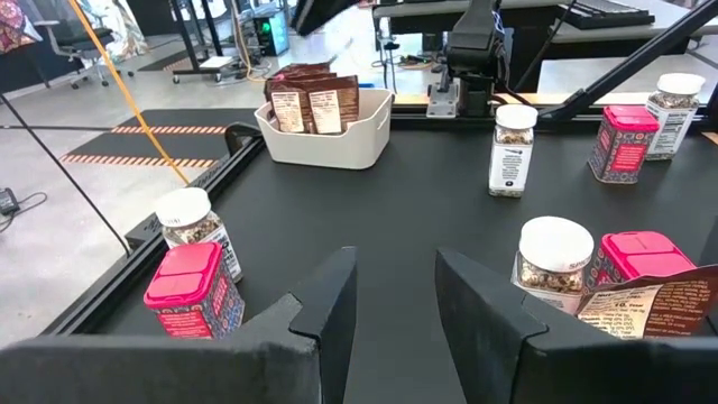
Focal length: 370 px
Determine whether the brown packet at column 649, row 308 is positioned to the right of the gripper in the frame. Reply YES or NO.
YES.
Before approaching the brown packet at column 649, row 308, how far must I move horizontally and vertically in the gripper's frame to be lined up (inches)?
Right by 6.5 inches, then down by 3.1 inches.
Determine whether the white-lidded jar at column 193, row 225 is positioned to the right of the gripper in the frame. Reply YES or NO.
NO.
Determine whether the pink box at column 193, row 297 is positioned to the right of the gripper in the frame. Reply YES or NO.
NO.
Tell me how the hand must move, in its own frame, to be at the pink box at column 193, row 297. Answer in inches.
Left by 5.3 inches, then down by 3.9 inches, then forward by 5.1 inches.
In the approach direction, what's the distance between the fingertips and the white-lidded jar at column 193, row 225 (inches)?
About 7.7 inches.
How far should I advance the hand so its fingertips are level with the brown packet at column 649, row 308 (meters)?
About 0.089 meters.
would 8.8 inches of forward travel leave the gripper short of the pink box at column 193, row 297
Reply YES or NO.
NO.
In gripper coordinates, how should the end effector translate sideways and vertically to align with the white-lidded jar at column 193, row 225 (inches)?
Left by 6.2 inches, then down by 2.7 inches.
